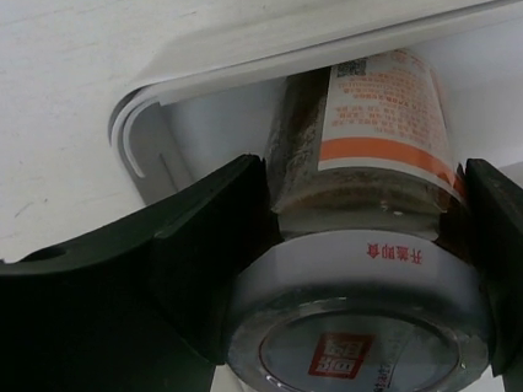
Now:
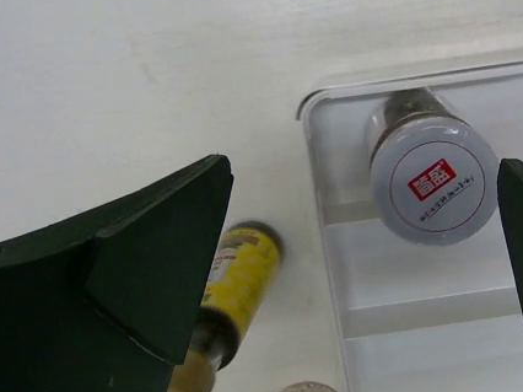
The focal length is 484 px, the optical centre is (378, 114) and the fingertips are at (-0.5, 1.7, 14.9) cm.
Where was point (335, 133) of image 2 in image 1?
[208, 138]
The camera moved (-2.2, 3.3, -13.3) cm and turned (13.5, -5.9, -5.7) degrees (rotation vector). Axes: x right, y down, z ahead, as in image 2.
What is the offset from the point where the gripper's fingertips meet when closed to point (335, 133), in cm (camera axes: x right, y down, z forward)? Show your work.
Same point in image 1: (208, 138)
Lens distortion: small
With the camera's turn undone = (208, 138) rotated by (-13.5, 5.9, 5.7) degrees = (250, 238)
Parallax in y = 238 - 133 = 105 px
Pixels from centre = 238 - 114 = 124 px
Depth = (focal length * move down - pixels from centre * move ahead) / parallax = (484 * 3.3 - 124 * (-13.3)) / 105 = (1597.2 - (-1649.2)) / 105 = 3246.4 / 105 = 30.9 cm
Right of the camera = (x - centre x) * depth / focal length = (335 - 378) * 30.9 / 484 = -2.7 cm
Down from the camera = (y - centre y) * depth / focal length = (133 - 114) * 30.9 / 484 = 1.2 cm
Offset = (right, down, depth) - fingertips = (-2.7, 1.2, 30.9) - (-0.5, 1.7, 14.9) = (-2.2, -0.5, 16.0) cm
Between the fingers? no
